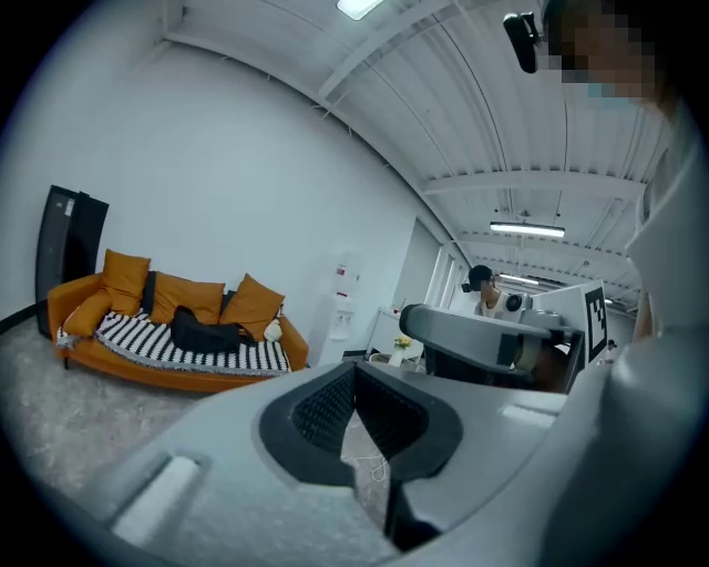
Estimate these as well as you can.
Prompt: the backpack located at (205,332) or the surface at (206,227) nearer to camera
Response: the backpack located at (205,332)

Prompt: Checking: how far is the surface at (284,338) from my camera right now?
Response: 1.21 meters

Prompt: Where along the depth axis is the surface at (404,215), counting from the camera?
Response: 2.44 meters

